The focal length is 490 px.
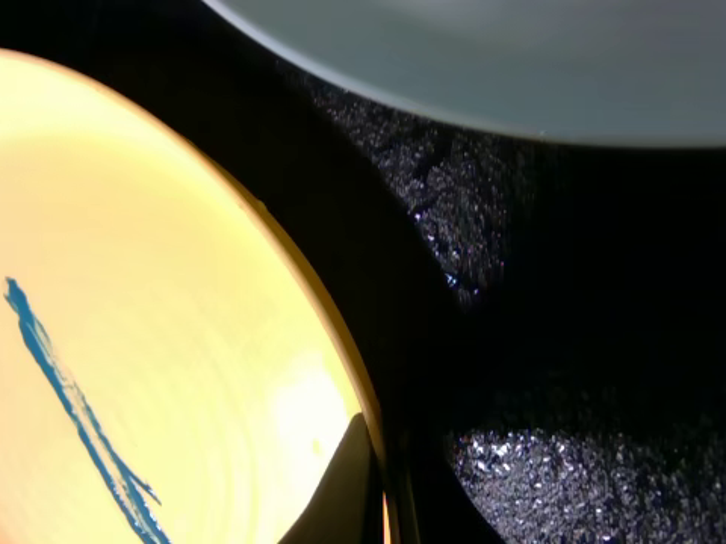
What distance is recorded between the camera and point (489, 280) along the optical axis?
0.277 ft

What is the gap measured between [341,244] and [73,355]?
0.250 feet

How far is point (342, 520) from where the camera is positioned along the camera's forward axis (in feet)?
0.190

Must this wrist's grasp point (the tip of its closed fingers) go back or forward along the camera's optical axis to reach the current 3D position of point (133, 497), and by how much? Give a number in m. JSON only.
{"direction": "forward", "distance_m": 0.030}

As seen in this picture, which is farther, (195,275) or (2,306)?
(2,306)

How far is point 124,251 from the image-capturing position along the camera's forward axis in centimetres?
10.6

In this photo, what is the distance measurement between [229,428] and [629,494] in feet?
0.260

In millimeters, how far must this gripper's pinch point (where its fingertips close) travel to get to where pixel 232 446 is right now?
34

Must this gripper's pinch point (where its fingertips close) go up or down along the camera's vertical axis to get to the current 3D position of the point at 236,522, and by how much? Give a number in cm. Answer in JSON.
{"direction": "down", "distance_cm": 2.3}

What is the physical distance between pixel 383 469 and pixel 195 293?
5.3 cm

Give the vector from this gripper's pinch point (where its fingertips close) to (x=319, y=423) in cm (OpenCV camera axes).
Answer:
(-1.1, -0.4, 0.3)

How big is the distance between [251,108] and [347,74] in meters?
0.040

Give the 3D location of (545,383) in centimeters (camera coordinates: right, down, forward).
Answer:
(3.2, 2.0, 8.6)

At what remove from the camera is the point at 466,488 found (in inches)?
3.87

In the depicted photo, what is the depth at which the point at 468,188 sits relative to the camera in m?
0.080

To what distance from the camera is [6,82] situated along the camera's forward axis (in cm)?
10.2

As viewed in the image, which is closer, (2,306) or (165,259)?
(165,259)

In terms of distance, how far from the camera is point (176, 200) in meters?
0.098

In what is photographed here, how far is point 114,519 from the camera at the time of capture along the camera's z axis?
5.16 inches

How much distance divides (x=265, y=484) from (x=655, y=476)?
7.6cm

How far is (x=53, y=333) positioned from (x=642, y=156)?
130 millimetres

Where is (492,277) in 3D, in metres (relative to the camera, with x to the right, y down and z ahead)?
(0.022, 0.001, 0.084)

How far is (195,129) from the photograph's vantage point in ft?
0.316

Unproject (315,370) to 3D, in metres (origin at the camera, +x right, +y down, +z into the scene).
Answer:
(-0.009, 0.019, 0.095)
